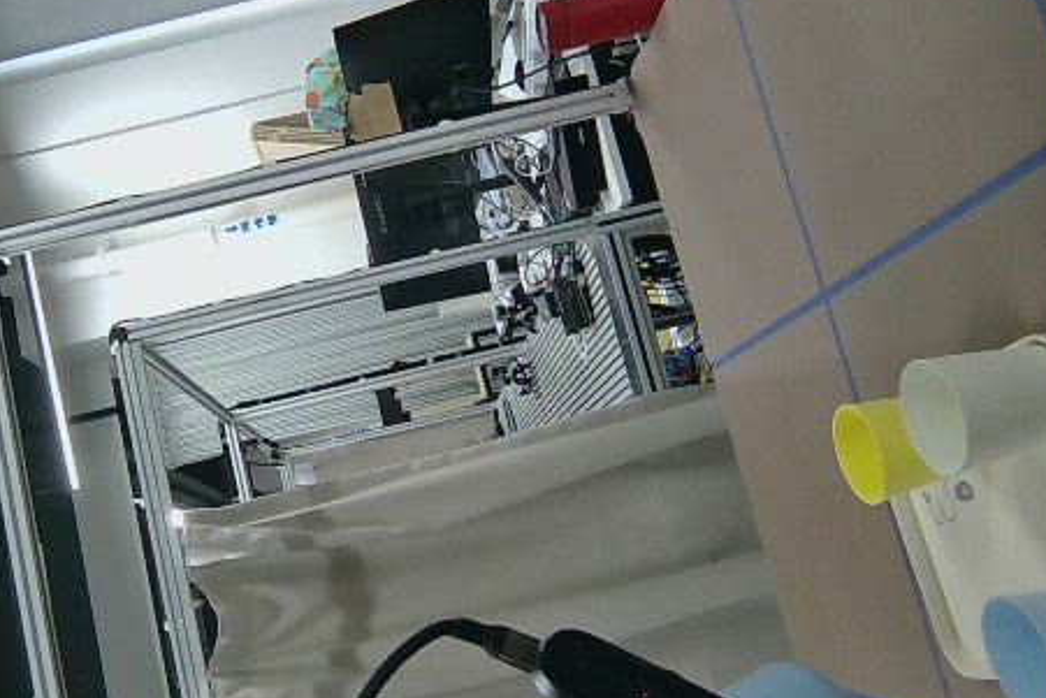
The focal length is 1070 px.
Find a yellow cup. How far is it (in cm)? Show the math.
Location: (882, 467)
Edges: (855, 404), (901, 495)
Apparent size = sqrt((901 - 855)^2 + (495 - 404)^2) = 102 px
Real size: about 7.2 cm
Distance = focal length * real size / apparent size = 1070 * 7.2 / 102 = 75.5 cm
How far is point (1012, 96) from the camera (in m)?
0.656
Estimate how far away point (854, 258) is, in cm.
91.6
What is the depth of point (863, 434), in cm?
78.8
